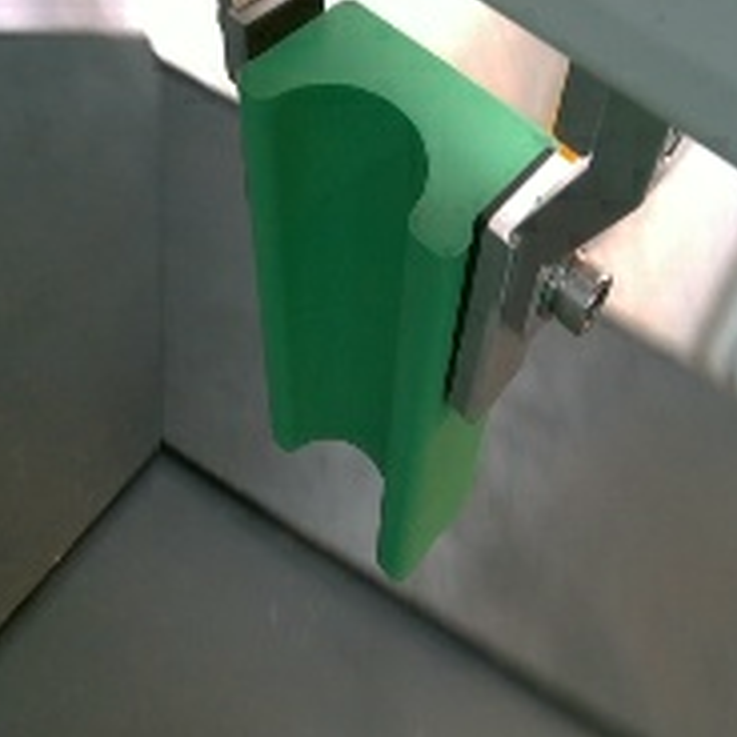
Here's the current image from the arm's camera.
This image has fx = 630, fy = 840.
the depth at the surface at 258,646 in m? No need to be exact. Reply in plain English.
0.35 m, roughly.
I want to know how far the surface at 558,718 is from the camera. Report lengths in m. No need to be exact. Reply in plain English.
About 0.39 m.
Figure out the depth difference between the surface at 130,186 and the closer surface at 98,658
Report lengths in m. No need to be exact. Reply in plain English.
Approximately 0.13 m.
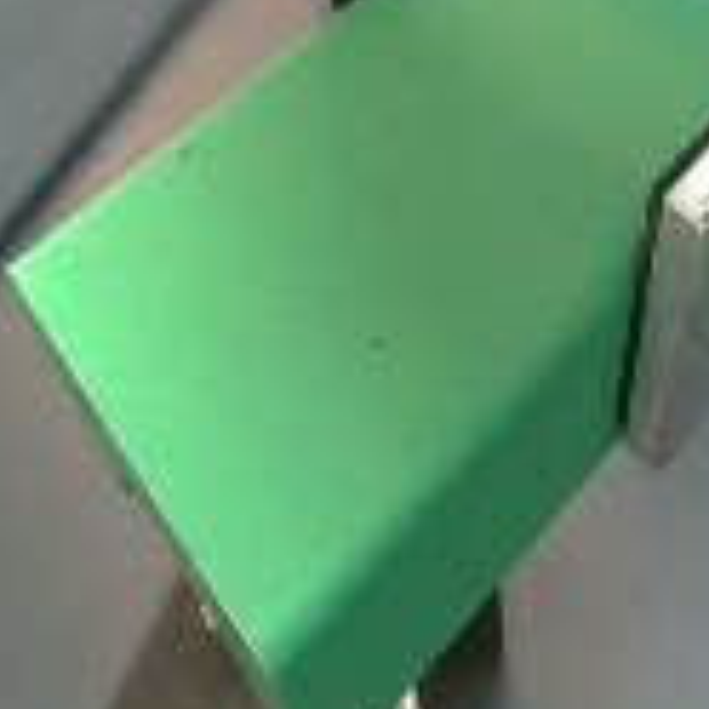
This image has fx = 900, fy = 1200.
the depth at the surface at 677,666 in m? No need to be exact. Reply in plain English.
0.29 m, roughly.
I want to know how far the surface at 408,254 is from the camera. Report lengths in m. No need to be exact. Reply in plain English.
About 0.12 m.
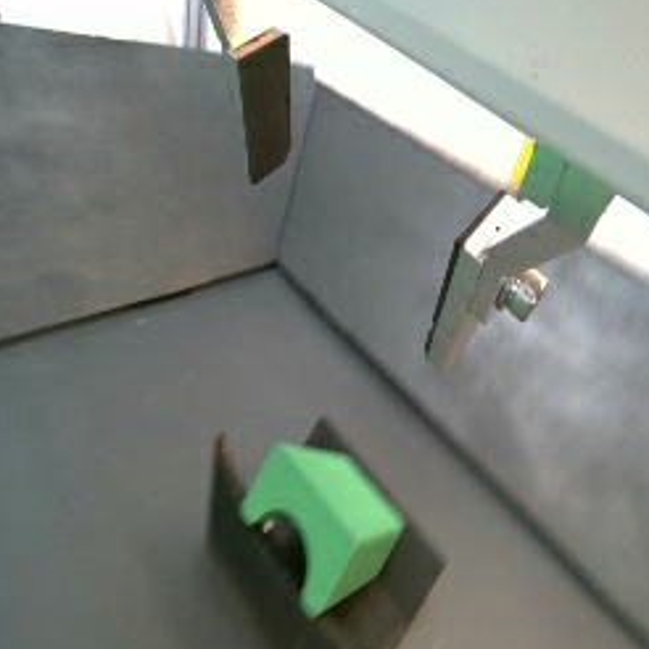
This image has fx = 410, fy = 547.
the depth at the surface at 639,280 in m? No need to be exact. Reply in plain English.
0.38 m, roughly.
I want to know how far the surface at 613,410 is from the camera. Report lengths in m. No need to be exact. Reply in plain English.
About 0.36 m.
